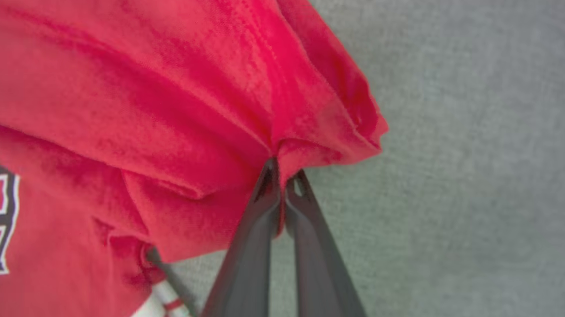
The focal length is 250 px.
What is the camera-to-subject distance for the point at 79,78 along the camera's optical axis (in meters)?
0.095

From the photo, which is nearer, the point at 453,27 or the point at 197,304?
the point at 453,27

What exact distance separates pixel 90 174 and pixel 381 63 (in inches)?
5.07

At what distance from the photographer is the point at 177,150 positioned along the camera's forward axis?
99 mm

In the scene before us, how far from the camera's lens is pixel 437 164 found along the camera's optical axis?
10.5cm

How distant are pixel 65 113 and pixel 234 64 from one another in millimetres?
72

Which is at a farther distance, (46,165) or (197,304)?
(197,304)

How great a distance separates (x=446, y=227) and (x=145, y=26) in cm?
15.6

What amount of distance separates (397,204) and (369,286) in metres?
0.043

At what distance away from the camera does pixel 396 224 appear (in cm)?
11.0

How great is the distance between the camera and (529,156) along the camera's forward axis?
10.5cm

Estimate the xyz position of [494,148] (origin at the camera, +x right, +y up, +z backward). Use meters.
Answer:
(0.091, 0.004, -0.104)

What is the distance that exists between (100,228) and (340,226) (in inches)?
4.20

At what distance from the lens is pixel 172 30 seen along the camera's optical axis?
0.312 ft

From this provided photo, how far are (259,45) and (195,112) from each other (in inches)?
1.47

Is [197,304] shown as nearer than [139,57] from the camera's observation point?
No

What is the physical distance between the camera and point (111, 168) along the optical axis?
10.4 centimetres

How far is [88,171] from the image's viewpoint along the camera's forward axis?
101 mm

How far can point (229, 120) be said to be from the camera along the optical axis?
0.327 ft

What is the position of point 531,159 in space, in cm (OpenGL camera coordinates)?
(11.1, -0.1, -10.5)

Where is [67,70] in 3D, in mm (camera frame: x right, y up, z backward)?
(-88, 36, -95)
